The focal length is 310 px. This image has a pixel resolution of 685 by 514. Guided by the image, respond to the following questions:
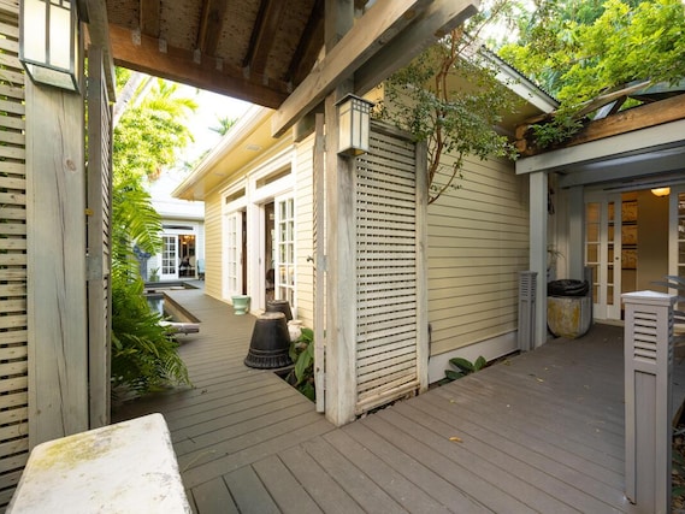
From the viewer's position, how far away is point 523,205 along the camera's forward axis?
5.17 metres

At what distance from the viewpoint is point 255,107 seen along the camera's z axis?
151 inches

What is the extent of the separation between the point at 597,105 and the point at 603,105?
0.24ft

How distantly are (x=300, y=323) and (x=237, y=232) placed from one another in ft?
11.3

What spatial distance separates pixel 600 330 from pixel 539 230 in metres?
2.10

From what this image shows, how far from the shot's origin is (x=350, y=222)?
2304 millimetres

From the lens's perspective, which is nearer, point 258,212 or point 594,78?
point 594,78

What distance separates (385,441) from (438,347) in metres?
1.83

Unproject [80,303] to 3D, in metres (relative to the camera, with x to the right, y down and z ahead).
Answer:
(-1.14, 0.20, 1.29)

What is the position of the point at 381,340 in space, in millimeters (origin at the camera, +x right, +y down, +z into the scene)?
(315, 697, 2582)

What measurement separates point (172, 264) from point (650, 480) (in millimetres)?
14486

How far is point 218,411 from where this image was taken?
94.0 inches

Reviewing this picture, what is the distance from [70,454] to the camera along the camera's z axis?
0.93 metres

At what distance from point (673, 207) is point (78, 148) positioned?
694 cm

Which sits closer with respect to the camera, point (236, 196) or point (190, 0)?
point (190, 0)

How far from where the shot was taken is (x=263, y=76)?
2734 millimetres

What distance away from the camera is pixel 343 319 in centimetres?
230

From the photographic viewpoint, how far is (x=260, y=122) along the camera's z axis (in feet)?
12.7

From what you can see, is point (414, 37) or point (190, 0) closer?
point (414, 37)

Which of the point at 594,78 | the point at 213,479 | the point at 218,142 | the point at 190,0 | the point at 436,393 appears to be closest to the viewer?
the point at 213,479

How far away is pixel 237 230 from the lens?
6.57 m

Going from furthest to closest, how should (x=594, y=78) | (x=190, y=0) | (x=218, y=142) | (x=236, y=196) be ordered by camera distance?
(x=236, y=196)
(x=218, y=142)
(x=594, y=78)
(x=190, y=0)

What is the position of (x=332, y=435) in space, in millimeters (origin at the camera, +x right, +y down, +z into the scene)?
(-73, 1243, 2137)
